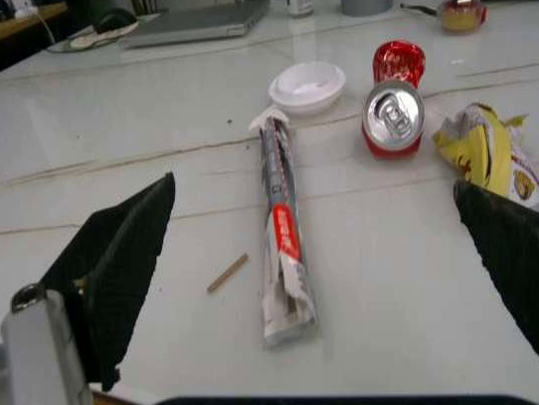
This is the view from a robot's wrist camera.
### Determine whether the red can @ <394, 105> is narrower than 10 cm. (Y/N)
Y.

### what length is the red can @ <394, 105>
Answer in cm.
11.3

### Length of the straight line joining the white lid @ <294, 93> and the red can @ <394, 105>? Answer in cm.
12.5

